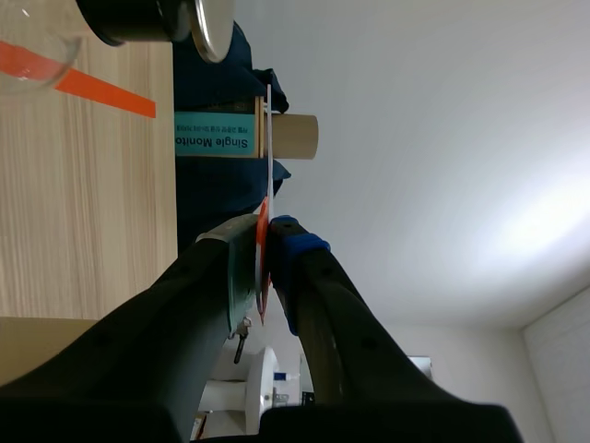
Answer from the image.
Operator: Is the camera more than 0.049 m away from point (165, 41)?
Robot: yes
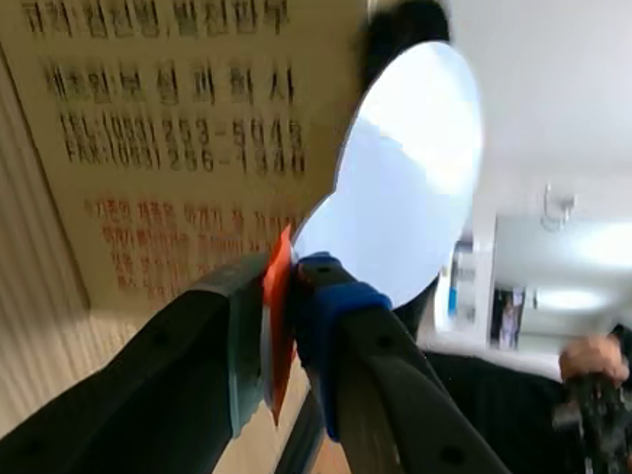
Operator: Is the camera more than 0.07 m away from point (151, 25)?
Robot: yes
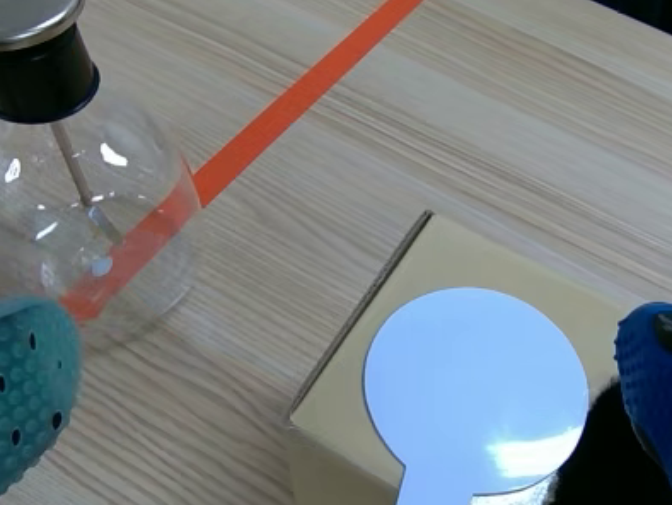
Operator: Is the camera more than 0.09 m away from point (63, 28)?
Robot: yes
